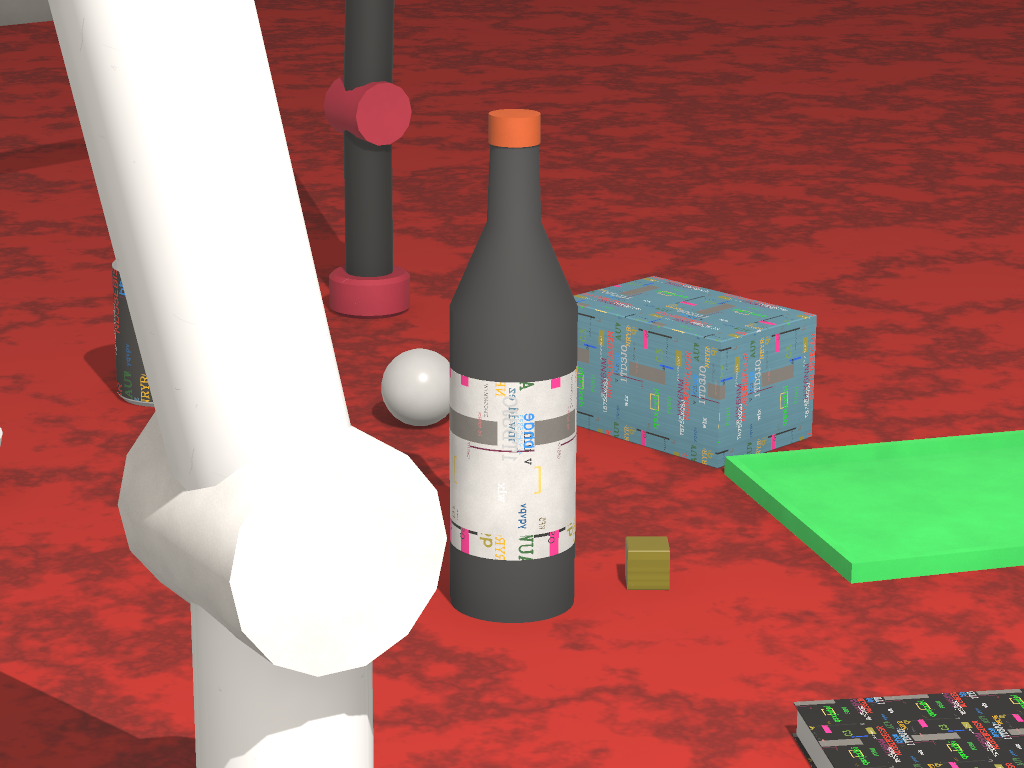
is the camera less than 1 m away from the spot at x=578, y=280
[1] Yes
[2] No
2

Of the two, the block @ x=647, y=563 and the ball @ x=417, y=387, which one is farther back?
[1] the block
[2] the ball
2

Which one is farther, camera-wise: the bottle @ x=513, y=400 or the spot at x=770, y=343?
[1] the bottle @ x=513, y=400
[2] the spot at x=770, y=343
2

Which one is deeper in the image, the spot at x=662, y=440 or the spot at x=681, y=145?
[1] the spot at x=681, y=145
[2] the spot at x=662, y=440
1

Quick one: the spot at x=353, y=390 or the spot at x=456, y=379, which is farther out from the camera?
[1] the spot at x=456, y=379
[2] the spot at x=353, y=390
2

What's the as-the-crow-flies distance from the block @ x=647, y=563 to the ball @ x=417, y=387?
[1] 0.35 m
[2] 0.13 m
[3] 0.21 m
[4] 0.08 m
1

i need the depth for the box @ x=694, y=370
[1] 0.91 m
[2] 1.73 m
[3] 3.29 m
2

